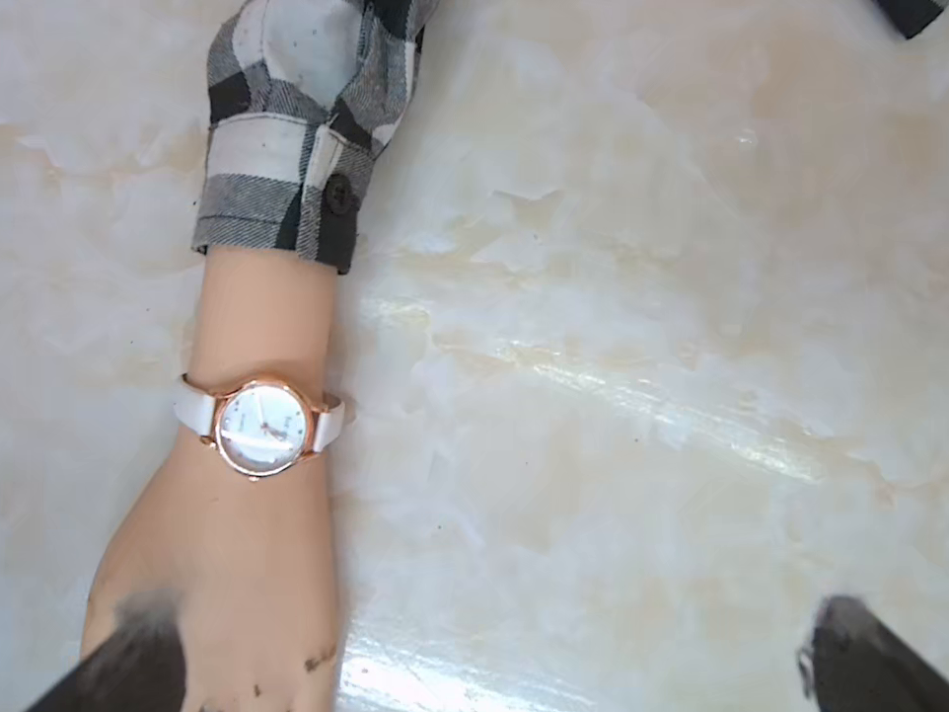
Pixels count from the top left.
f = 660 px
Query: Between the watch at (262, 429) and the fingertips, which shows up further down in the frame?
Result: In the frame, the fingertips appear further down.
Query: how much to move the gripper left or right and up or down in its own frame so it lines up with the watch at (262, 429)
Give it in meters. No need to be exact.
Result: The gripper should go 0.07 m left and 0.05 m down.
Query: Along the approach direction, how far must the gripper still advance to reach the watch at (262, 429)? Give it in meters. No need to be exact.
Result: 0.11 m from the fingertips.
